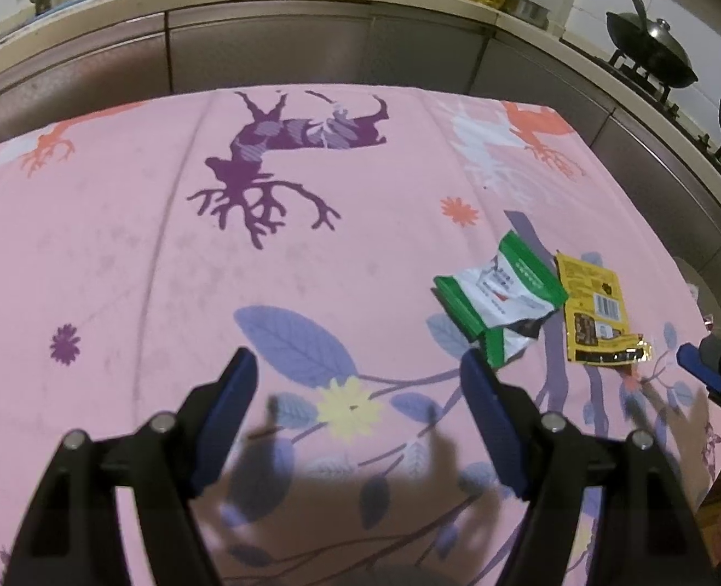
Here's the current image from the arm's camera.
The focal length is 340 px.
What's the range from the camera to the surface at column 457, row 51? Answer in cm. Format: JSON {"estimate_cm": 64.4}
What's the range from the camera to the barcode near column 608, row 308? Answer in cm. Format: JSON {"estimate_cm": 23.0}
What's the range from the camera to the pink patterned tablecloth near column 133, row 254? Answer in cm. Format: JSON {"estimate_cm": 18.1}
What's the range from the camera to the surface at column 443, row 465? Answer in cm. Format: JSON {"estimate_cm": 15.6}
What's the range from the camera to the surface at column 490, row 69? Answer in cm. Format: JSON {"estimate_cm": 69.1}
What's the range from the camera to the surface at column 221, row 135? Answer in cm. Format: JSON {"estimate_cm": 26.1}
